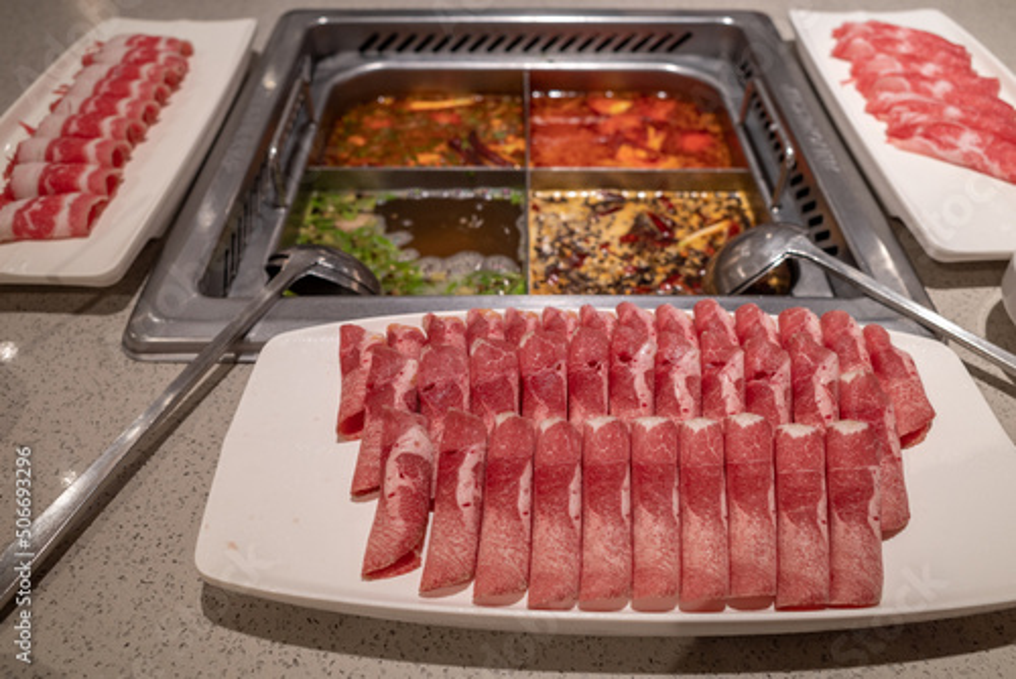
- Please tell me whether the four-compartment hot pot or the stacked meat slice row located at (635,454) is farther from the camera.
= four-compartment hot pot
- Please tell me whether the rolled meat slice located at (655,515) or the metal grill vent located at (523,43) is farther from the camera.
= metal grill vent
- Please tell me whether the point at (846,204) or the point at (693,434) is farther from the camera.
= point at (846,204)
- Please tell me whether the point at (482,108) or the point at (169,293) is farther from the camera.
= point at (482,108)
